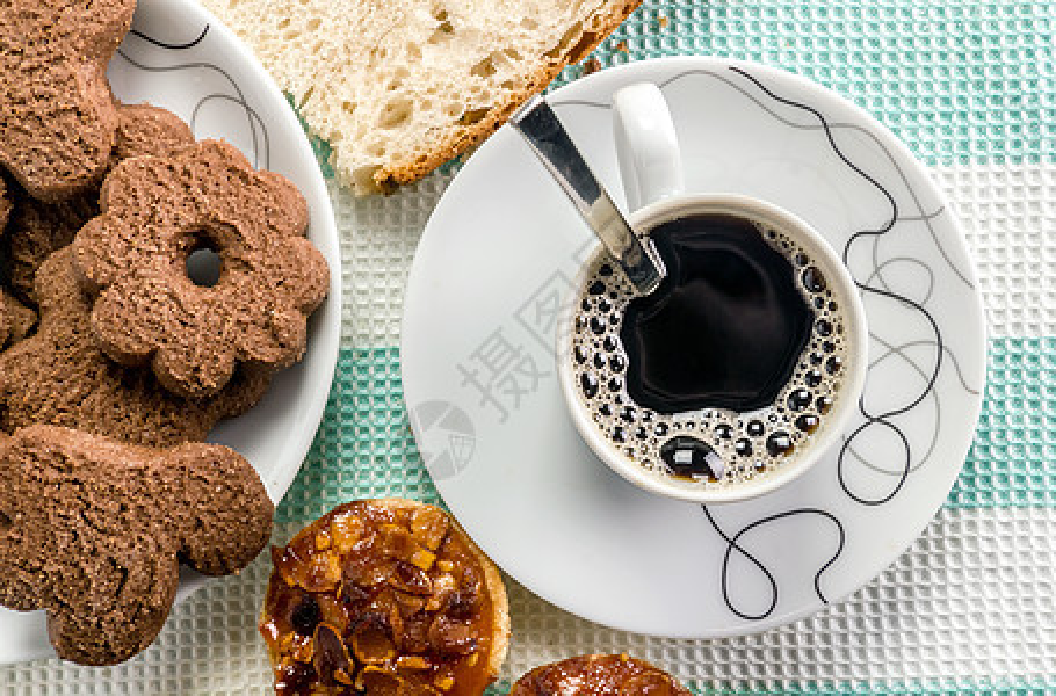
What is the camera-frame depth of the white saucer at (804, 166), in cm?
45.5
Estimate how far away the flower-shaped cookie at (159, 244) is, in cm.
45.3
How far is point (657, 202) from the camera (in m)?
0.44
